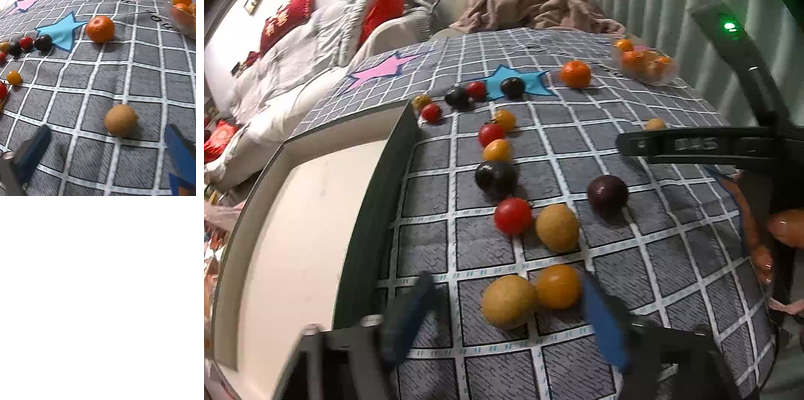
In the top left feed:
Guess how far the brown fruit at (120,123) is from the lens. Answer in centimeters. Approx. 10.4 centimeters.
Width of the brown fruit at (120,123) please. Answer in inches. Approx. 1.1 inches.
